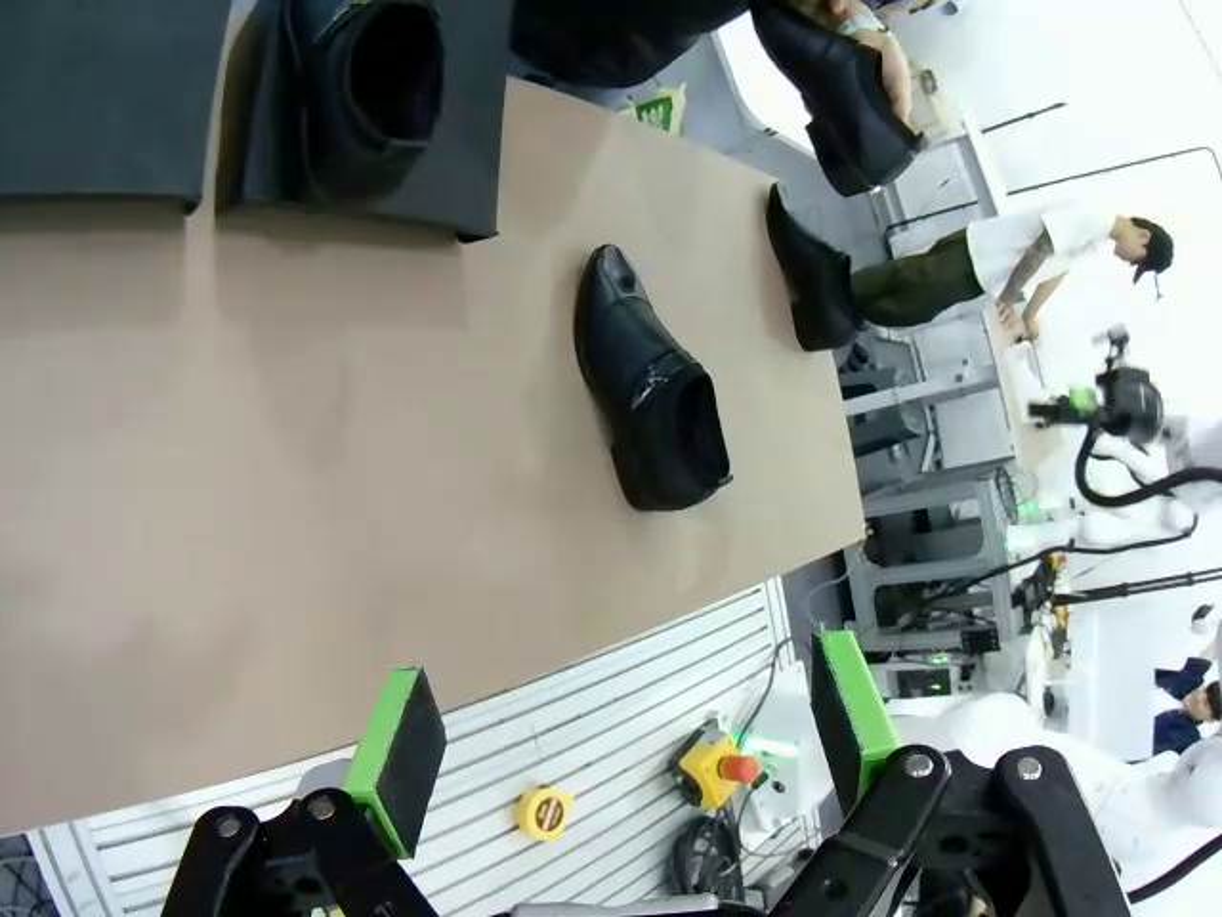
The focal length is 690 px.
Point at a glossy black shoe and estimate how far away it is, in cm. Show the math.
Position in the image: (652, 392)
Opposite edges: (601, 247), (691, 505)
Apparent size = sqrt((691 - 601)**2 + (505 - 247)**2) = 273 px
Actual size ~ 26.9 cm
Distance = focal length * actual size / apparent size = 690 * 26.9 / 273 = 68.0 cm
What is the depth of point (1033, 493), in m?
2.643
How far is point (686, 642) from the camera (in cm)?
91.5
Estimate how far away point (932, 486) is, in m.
2.597
